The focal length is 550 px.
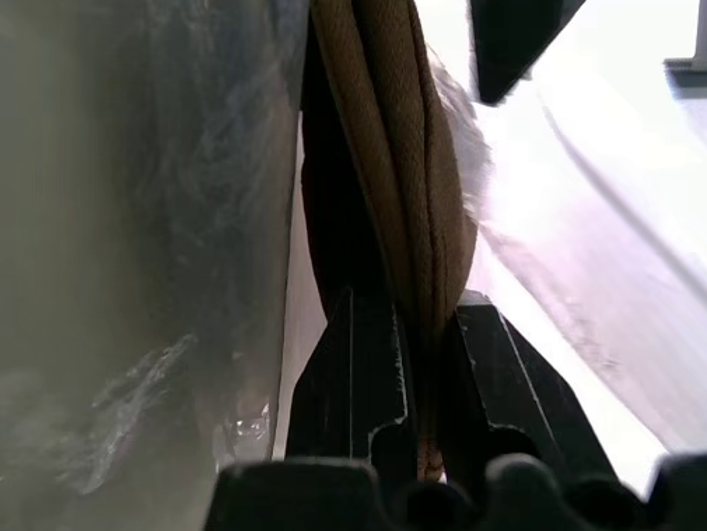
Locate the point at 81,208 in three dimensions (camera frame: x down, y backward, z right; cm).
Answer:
(-1.0, -9.9, -4.9)

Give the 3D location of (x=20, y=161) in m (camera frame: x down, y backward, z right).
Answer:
(-0.015, -0.079, -0.047)

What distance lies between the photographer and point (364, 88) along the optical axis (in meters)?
0.08

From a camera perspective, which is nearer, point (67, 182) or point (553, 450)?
point (553, 450)

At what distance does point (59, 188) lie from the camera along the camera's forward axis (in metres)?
0.09

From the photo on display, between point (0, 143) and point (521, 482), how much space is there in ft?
0.26

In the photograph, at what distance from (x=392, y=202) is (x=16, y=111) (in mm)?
54

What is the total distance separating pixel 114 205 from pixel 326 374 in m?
0.07

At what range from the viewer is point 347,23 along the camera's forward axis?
0.09 m

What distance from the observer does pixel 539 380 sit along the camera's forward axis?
0.07 metres

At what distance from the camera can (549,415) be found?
65 millimetres

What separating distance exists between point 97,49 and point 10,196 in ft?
0.10

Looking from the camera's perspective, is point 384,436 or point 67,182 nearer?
point 384,436

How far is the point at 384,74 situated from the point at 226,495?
0.201 feet

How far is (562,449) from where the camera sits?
0.06 m

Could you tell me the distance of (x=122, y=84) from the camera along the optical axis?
0.357 ft

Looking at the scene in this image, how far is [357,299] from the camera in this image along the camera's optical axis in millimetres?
82

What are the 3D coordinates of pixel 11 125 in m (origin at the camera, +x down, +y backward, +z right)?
(-0.019, -0.076, -0.047)

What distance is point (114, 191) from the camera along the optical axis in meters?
0.11

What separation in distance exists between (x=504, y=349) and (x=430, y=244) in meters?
0.02
